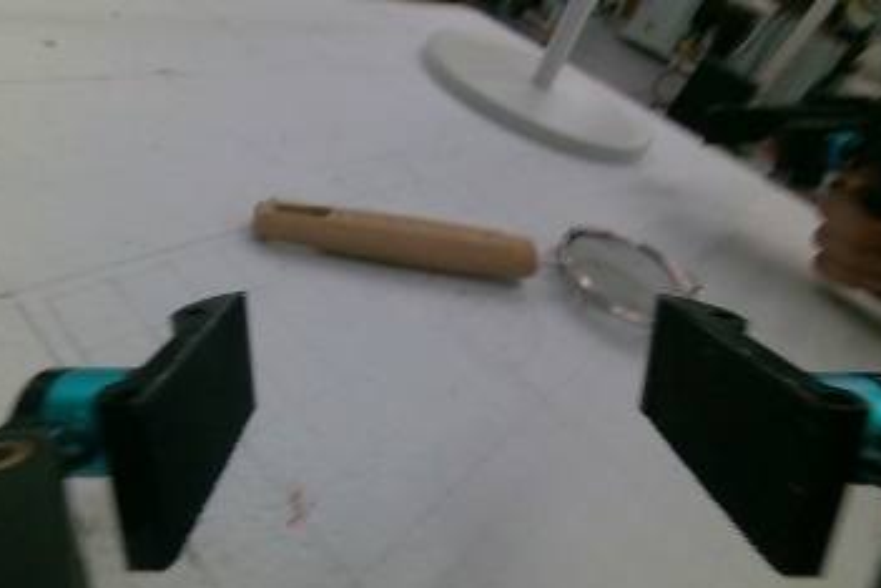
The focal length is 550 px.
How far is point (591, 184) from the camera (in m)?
0.371
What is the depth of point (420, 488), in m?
0.158
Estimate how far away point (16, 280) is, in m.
0.164
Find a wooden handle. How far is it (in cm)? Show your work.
Location: (372, 234)
Opposite edges: (254, 217), (534, 260)
Size in pixels = sqrt((534 - 254)^2 + (260 - 217)^2) = 283 px
True size ≈ 12.0 cm
Distance = focal length * true size / size in pixels = 550 * 12.0 / 283 = 23.3 cm
